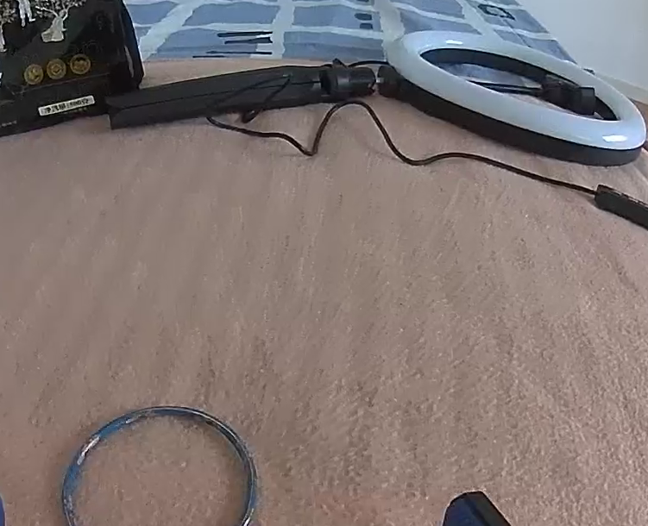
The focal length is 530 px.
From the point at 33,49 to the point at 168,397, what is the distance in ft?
1.027

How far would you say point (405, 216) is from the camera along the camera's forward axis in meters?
0.306

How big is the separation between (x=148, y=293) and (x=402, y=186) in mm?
169

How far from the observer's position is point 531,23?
0.787 metres

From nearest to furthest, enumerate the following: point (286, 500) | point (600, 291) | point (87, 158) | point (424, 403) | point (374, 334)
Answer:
point (286, 500), point (424, 403), point (374, 334), point (600, 291), point (87, 158)

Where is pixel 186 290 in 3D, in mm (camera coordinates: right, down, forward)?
(-65, 13, 247)

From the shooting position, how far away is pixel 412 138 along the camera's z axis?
1.244 ft

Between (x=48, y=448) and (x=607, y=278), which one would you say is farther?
(x=607, y=278)

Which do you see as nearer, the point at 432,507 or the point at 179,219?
the point at 432,507

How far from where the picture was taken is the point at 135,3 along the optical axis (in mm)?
737

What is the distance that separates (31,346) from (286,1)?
692mm

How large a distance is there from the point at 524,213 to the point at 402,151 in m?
0.094

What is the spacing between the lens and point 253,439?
7.49 inches

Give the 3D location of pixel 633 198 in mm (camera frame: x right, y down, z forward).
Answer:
(226, -52, 336)

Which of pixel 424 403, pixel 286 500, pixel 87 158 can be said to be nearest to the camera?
pixel 286 500

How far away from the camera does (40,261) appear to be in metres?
0.258

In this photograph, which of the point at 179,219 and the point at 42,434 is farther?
the point at 179,219

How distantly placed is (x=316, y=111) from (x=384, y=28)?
0.323 metres

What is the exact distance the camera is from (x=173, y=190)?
312 mm

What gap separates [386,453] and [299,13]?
2.161 feet

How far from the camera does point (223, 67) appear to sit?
456 millimetres

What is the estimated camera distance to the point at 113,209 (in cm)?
29.6

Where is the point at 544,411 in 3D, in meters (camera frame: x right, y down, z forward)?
(0.097, 0.059, 0.208)
